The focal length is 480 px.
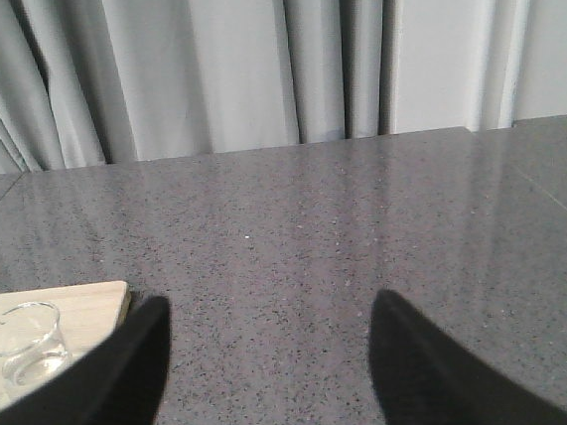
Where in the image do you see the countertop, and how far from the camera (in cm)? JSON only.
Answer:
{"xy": [352, 225], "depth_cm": 53.8}

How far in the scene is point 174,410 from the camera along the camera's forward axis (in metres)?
0.35

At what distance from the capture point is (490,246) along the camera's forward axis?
488 millimetres

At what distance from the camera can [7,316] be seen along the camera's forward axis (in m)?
0.34

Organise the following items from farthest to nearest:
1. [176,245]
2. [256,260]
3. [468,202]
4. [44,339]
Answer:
[468,202] > [176,245] > [256,260] > [44,339]

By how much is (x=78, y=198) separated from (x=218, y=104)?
0.779ft

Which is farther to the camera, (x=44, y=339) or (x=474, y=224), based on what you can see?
(x=474, y=224)

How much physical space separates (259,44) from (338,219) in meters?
0.28

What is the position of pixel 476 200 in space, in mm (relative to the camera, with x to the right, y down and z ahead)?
(222, -15, 568)

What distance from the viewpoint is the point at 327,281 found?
46.0cm

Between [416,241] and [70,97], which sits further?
[70,97]

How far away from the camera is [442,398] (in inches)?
3.00

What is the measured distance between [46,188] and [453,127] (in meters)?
0.61

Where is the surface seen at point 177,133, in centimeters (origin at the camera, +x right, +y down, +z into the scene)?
(-16.0, -11.9, 72.6)

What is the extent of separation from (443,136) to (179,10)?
1.383 ft

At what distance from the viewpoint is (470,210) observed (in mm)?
552

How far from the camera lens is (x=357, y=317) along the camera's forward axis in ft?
1.36

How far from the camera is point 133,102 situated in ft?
2.25
